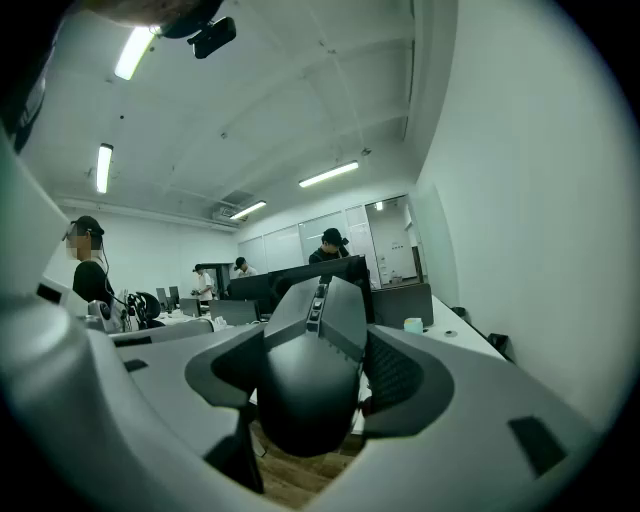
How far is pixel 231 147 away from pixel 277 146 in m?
0.855

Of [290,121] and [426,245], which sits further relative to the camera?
[426,245]

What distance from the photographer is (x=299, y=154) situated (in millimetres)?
2804

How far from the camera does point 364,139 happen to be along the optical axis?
259.3 cm

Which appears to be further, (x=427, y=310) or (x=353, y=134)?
(x=353, y=134)

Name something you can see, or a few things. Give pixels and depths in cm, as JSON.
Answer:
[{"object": "black mouse", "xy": [307, 385], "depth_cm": 5.8}]

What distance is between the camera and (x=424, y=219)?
246.8cm

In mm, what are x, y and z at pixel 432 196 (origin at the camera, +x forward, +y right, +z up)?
(1938, 1731, 884)

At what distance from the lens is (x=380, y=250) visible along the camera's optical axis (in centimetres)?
326.6

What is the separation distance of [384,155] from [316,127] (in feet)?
5.121

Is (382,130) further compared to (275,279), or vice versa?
(382,130)

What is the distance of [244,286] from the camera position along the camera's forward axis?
1352mm

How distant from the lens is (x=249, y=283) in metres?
1.327

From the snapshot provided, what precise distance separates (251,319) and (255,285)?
1.014 feet

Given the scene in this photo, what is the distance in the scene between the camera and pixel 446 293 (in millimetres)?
2038

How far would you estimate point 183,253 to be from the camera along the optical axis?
306.7cm

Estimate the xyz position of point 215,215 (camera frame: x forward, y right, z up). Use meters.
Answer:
(3.745, -3.000, 1.092)

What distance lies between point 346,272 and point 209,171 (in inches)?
140.21
